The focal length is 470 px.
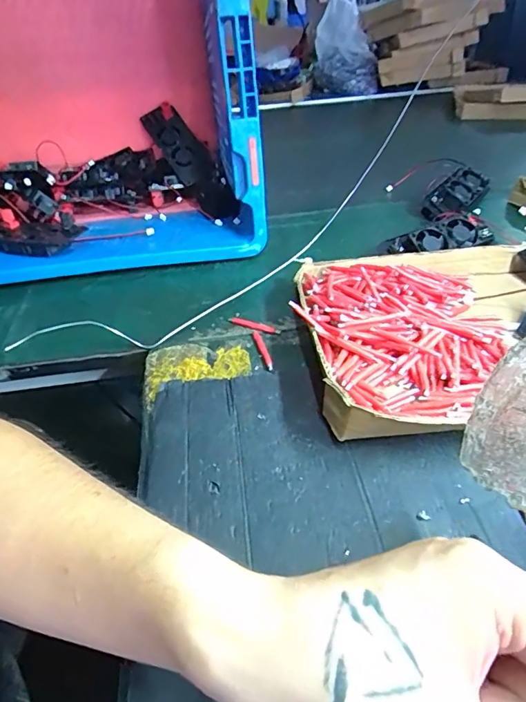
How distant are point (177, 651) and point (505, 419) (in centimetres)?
18.3

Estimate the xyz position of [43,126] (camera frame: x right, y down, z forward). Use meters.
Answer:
(-0.342, -0.349, 0.735)

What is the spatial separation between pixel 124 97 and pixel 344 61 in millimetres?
919

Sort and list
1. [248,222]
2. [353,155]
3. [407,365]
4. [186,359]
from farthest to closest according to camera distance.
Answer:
1. [353,155]
2. [248,222]
3. [186,359]
4. [407,365]

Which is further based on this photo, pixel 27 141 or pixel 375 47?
pixel 375 47

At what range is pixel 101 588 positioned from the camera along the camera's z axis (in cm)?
19.3

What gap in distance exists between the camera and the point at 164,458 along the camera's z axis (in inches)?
13.86

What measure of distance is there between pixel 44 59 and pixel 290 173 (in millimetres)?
733

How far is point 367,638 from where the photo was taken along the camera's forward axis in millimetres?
148

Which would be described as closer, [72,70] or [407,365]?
[407,365]

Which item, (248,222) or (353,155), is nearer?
(248,222)

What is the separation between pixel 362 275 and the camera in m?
0.464

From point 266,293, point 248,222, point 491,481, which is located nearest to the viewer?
point 491,481

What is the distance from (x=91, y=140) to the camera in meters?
0.749

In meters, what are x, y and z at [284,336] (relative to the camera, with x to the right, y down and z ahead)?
(0.021, -0.015, 0.462)

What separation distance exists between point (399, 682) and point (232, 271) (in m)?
0.491

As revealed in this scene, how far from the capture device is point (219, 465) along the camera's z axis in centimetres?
34.0

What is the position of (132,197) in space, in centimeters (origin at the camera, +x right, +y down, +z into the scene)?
(-19.4, -22.9, 70.3)

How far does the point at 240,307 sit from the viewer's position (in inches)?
20.01

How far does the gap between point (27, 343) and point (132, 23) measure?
50.4 cm

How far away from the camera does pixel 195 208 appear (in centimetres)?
69.5

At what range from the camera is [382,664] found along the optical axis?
0.143m

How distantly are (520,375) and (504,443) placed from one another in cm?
4.9
